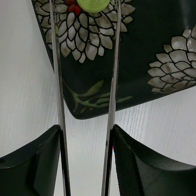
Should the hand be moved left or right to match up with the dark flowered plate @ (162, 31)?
It's right for the dark flowered plate @ (162, 31).
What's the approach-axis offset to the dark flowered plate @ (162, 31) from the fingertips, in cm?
I'd say 13.7 cm.
